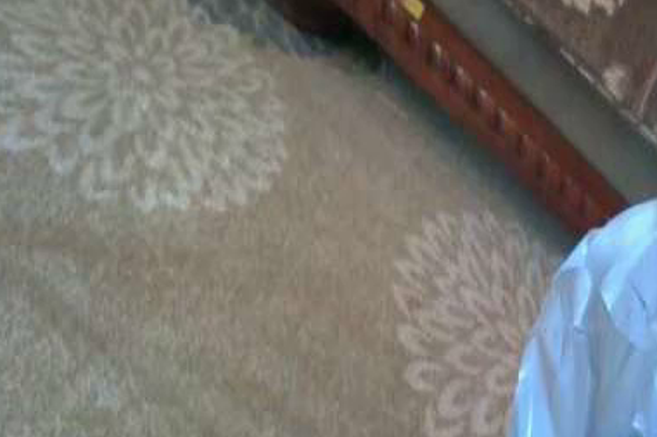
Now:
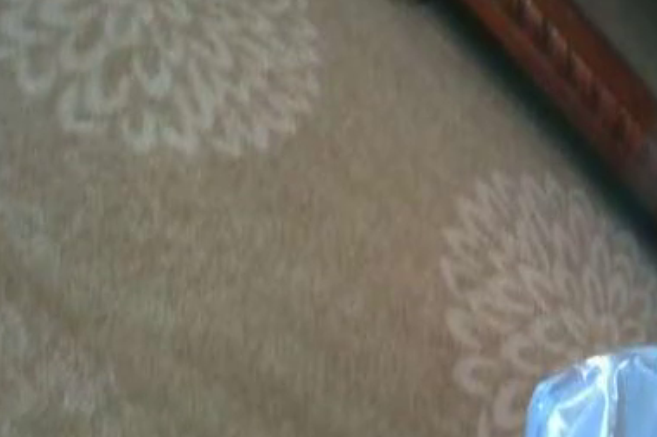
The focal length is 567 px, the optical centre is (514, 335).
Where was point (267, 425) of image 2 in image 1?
[252, 416]
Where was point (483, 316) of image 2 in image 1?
[429, 330]
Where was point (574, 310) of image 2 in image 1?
[510, 322]
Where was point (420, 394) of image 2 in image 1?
[377, 392]
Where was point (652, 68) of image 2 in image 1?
[564, 118]
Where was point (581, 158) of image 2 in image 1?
[517, 195]
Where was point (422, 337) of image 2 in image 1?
[377, 347]
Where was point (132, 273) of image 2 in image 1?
[143, 305]
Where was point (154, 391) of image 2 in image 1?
[165, 392]
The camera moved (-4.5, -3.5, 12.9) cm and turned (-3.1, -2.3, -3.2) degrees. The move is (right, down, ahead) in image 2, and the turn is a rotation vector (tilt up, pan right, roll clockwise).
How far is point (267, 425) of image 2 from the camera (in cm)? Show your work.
In image 1: (252, 416)
Lens distortion: small, but non-square pixels can throw off triangulation
Depth by eye ≈ 42.1 cm
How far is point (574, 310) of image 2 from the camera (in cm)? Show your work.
In image 1: (510, 322)
Lens distortion: small
With the camera's turn undone = (510, 322) rotated by (3.1, 2.3, 3.2) degrees = (534, 292)
Disparity in x = 534 - 574 = -40 px
Pixels from centre = 534 - 514 = 20 px
Depth = (focal length * move right - pixels from centre * move ahead) / disparity = (567 * (-4.5) - 20 * 12.9) / (-40) = (-2551.5 - 258) / (-40) = -2809.5 / (-40) = 70.2 cm
